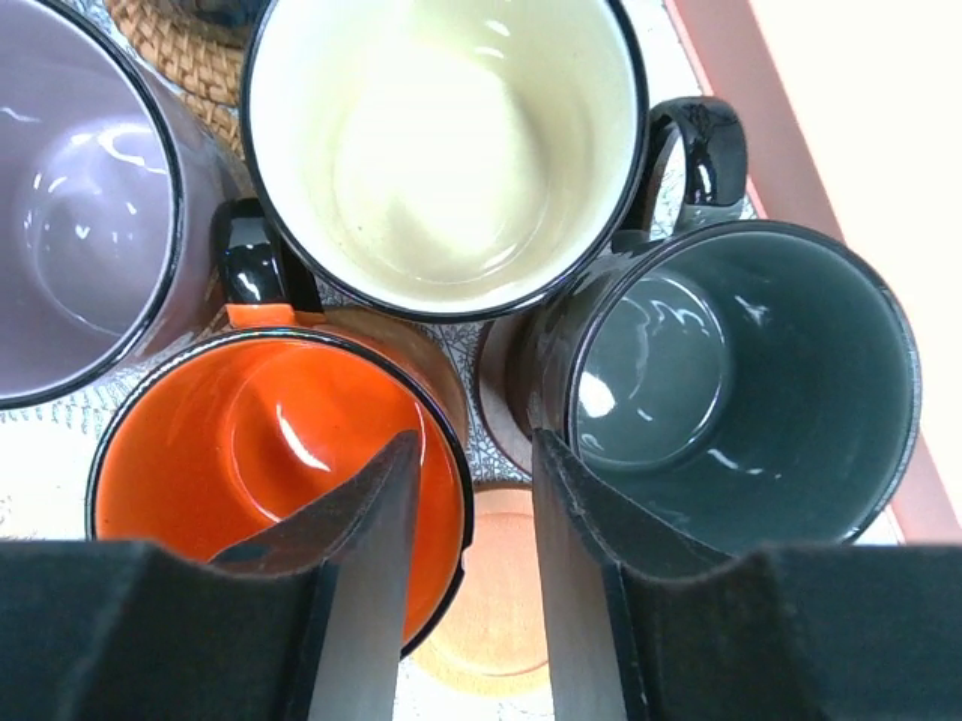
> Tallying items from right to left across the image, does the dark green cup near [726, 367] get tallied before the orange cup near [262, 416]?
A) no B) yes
B
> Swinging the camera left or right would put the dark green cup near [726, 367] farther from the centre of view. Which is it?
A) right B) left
B
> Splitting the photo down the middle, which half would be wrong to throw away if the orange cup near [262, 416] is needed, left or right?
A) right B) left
B
